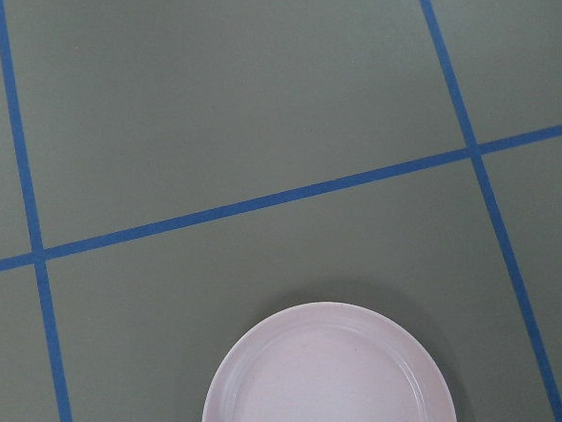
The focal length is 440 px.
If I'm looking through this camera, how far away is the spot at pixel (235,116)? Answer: 41.2 centimeters
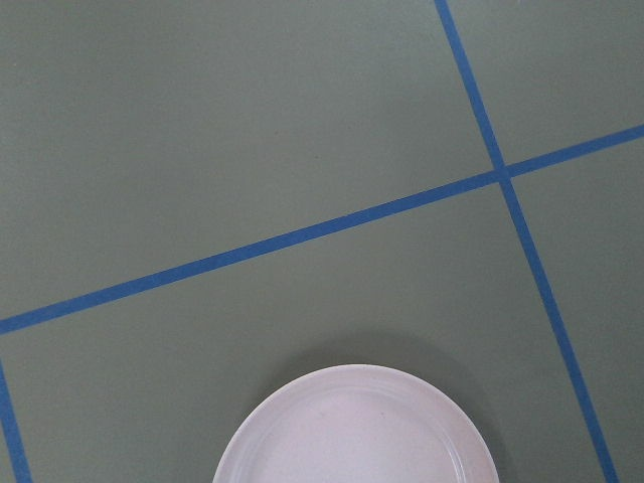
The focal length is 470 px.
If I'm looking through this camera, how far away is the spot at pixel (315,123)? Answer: 36.6 centimeters
